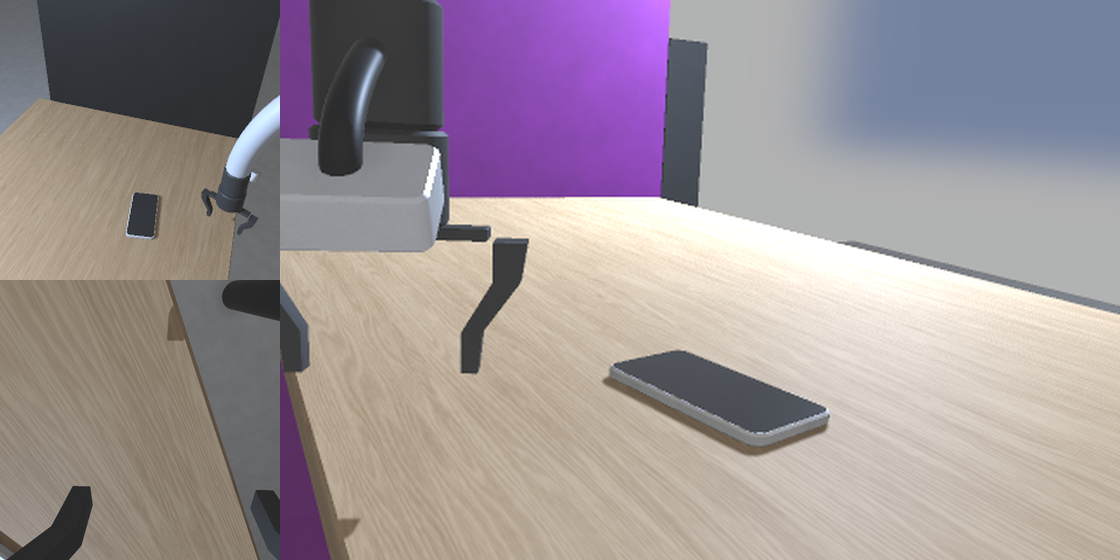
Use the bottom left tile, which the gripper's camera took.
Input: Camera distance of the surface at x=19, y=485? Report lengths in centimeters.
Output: 17.3 cm
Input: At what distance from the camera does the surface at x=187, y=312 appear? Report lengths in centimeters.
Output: 87.7 cm
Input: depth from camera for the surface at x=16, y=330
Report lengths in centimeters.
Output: 12.6 cm
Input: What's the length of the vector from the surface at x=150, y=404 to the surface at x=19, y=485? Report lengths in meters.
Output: 0.108 m
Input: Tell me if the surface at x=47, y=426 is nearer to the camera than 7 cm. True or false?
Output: false
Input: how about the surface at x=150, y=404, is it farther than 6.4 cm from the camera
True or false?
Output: true
